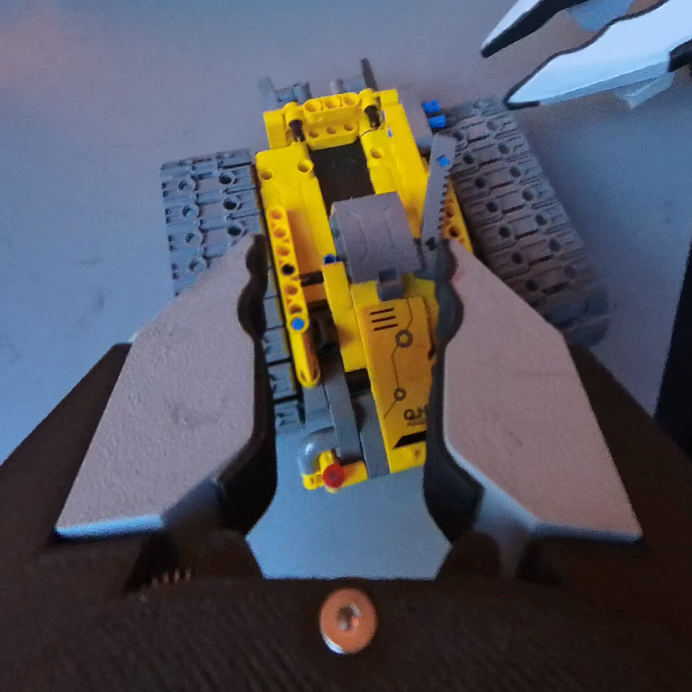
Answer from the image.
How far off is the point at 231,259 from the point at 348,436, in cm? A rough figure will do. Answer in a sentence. Taking depth into account, the point at 348,436 and the point at 231,259 are 8 cm apart.
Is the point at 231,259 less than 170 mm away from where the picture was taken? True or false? True.
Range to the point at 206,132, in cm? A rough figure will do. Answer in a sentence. From where the picture was taken, the point at 206,132 is about 25 cm away.
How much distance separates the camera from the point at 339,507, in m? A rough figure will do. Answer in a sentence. The z-distance from the camera to the point at 339,507 is 0.21 m.
